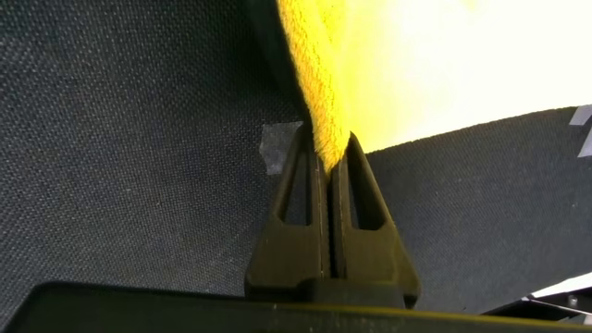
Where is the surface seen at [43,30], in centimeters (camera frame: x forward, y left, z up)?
(9.1, 7.6, 4.1)

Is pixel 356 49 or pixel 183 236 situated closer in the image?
pixel 356 49

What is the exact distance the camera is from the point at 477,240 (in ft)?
0.706

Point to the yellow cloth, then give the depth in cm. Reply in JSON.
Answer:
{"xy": [417, 64], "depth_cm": 12.7}

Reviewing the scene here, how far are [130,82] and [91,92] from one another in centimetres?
1.3

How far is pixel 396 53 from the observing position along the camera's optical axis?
122mm

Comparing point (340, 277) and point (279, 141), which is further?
point (279, 141)

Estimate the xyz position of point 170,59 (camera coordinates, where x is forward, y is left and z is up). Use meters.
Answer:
(0.105, 0.042, 0.037)

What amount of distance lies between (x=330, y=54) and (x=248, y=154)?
2.27 inches

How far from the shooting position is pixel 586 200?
239 mm

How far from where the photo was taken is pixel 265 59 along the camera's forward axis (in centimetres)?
11.5

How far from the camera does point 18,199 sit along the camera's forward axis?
0.111 meters

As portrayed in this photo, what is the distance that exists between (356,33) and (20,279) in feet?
0.564

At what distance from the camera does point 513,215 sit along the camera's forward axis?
0.215 meters

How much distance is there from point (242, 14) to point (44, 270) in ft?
0.441

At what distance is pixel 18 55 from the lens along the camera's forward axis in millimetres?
92

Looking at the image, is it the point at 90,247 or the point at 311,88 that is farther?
the point at 90,247

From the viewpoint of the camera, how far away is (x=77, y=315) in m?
0.045
